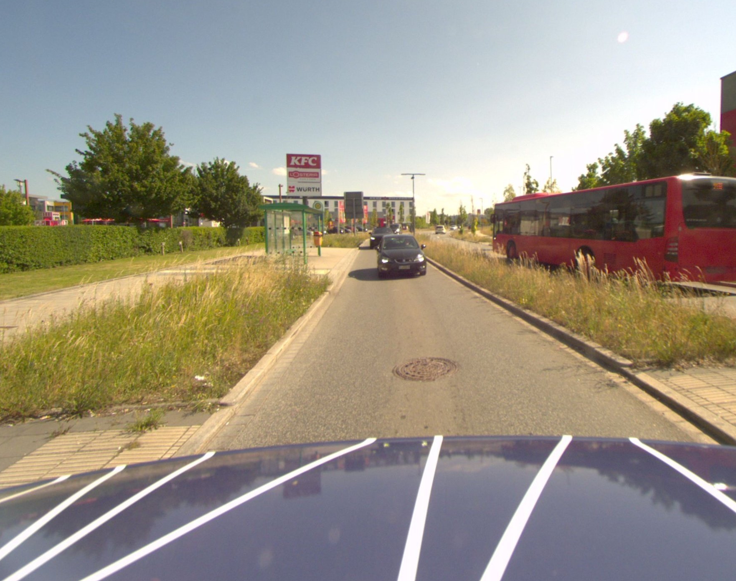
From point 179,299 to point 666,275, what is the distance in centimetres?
1036

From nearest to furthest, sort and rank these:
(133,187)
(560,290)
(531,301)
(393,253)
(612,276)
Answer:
(531,301), (560,290), (612,276), (393,253), (133,187)

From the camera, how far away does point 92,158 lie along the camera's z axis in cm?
1873

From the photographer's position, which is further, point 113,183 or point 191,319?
point 113,183

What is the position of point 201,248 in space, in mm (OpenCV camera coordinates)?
(-9886, -2758, 25836)

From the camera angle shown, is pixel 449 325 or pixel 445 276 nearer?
pixel 449 325

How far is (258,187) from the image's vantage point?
30826mm

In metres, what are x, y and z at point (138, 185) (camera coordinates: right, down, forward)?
(-10.17, -4.93, 19.28)

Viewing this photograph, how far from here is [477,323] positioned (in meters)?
6.80

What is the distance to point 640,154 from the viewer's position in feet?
61.6

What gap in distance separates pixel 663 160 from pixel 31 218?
47.7 metres

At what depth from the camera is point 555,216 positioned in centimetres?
1400

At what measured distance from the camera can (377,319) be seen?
7.69 meters

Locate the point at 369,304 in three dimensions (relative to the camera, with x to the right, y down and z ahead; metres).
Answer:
(0.15, 0.32, 9.52)

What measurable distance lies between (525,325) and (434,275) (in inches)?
298

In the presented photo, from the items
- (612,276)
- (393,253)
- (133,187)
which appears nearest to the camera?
(612,276)

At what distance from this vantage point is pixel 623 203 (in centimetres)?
883

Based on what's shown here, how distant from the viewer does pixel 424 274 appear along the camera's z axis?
1311cm

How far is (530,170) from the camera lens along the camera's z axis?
25.0 meters

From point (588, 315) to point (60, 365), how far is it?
6291mm

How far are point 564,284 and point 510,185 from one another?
4728cm

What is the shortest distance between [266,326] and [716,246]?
346 inches

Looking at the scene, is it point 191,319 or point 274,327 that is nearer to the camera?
point 191,319
